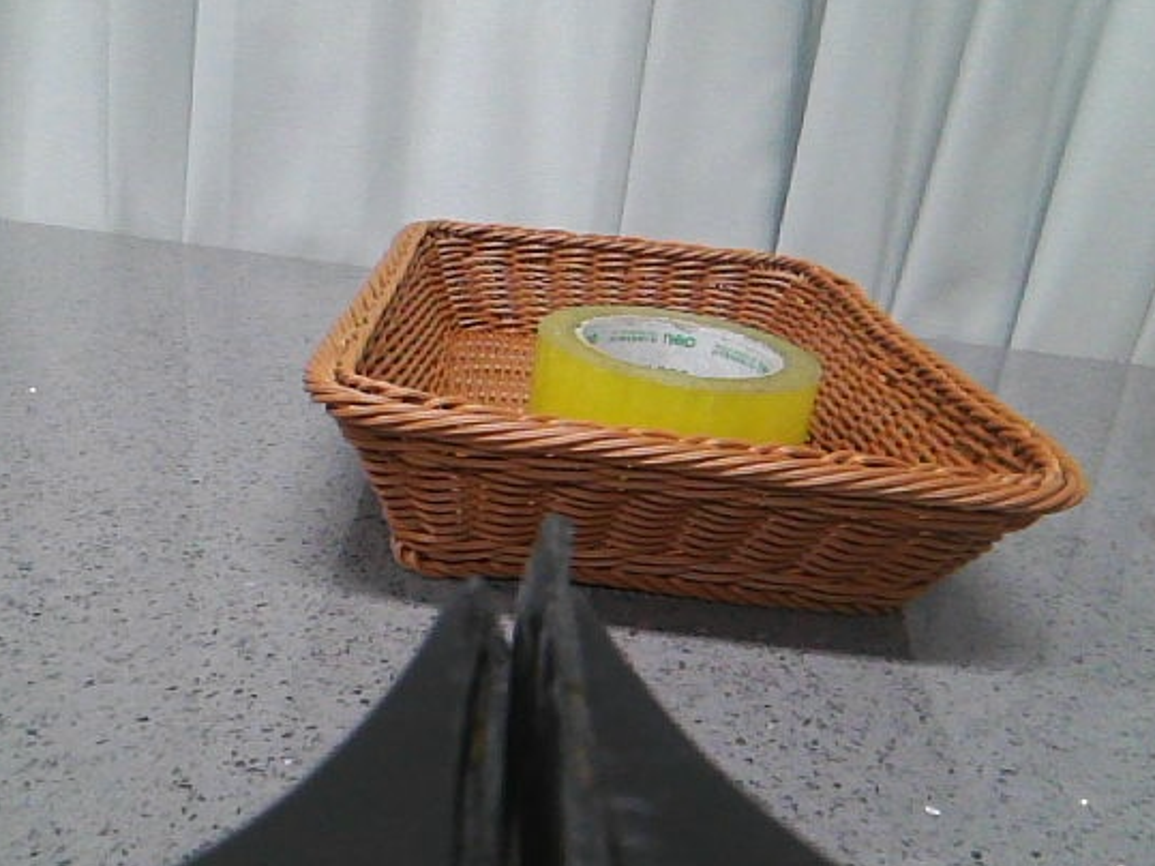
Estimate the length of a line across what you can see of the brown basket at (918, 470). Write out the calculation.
True size: about 23.7 cm
Edges: (308, 386), (1063, 454)
Apparent size = sqrt((1063 - 308)^2 + (454 - 386)^2) = 758 px
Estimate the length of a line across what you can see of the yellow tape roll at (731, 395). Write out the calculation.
True size: about 10.3 cm
Edges: (537, 352), (815, 391)
Apparent size = sqrt((815 - 537)^2 + (391 - 352)^2) = 281 px
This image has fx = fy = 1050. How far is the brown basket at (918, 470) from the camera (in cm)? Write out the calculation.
Depth = focal length * true size / apparent size = 1050 * 23.7 / 758 = 32.8 cm
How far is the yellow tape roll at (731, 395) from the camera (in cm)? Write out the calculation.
Depth = focal length * true size / apparent size = 1050 * 10.3 / 281 = 38.5 cm
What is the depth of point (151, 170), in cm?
75.5
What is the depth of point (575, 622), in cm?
10.4
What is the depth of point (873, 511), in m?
0.306
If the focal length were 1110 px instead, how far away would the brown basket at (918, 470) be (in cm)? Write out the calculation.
Depth = focal length * true size / apparent size = 1110 * 23.7 / 758 = 34.7 cm
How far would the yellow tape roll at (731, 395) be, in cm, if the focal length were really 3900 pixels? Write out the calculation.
Depth = focal length * true size / apparent size = 3900 * 10.3 / 281 = 143.0 cm
